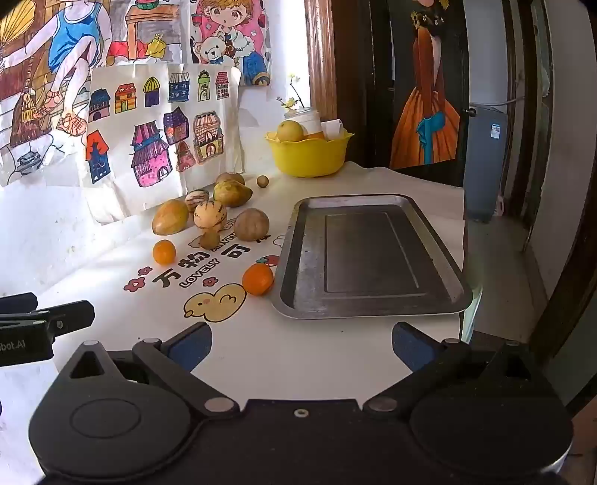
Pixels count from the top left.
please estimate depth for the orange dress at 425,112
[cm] Approx. 96.1 centimetres
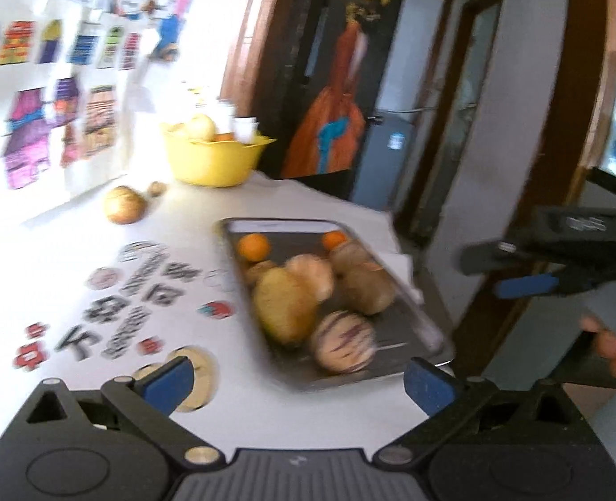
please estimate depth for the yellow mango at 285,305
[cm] Approx. 25.9 centimetres
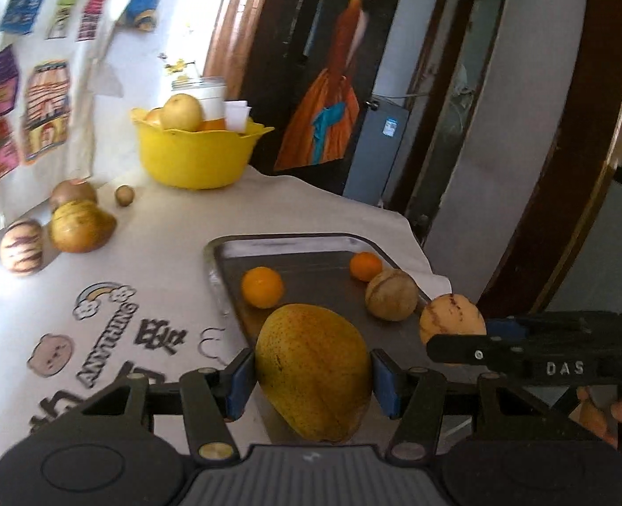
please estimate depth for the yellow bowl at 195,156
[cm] Approx. 38.8 centimetres
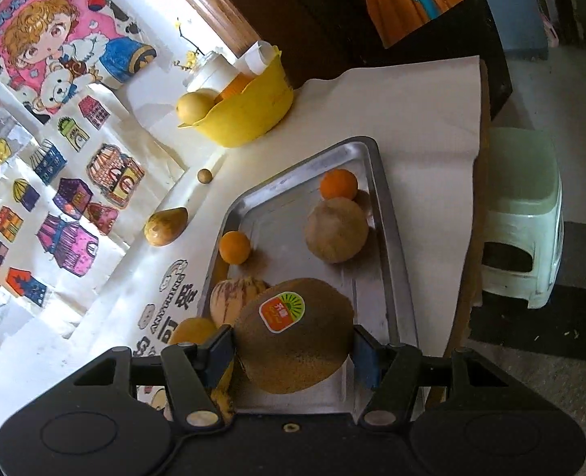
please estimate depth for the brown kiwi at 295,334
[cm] Approx. 11.5 centimetres
